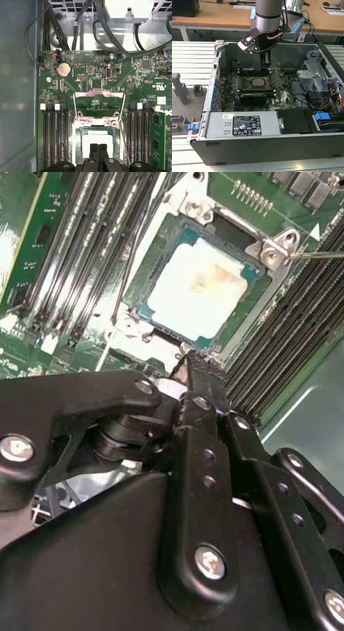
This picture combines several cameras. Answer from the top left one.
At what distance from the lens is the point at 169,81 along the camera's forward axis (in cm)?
22.7

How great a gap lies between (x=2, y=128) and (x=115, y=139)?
0.150m

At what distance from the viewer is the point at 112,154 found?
0.217m

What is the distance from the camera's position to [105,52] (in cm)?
23.4

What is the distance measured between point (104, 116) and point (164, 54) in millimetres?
121

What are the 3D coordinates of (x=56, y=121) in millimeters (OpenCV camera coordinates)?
(-43, 52, 227)

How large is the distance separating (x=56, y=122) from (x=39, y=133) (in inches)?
1.22

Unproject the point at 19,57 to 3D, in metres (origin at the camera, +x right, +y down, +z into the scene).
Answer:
(-0.078, -0.033, 0.183)

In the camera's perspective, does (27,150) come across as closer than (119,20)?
No

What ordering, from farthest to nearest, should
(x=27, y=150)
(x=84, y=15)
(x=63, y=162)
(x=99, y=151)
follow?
(x=84, y=15) → (x=27, y=150) → (x=99, y=151) → (x=63, y=162)

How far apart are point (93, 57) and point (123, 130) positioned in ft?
0.383

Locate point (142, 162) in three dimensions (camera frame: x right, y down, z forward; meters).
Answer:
(0.041, 0.055, 0.109)

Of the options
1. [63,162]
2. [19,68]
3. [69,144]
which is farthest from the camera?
[69,144]

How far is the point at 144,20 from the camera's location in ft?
0.516

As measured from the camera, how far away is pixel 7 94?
0.517 feet

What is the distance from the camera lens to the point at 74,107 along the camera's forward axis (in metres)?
0.230

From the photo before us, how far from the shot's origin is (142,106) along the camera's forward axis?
0.210 m

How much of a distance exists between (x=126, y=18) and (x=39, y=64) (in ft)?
0.424

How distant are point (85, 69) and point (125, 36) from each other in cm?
8.5

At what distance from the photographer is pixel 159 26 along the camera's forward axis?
246mm

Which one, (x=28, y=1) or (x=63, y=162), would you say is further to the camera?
(x=28, y=1)

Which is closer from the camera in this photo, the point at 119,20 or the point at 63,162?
the point at 63,162

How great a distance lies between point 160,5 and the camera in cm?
22.2
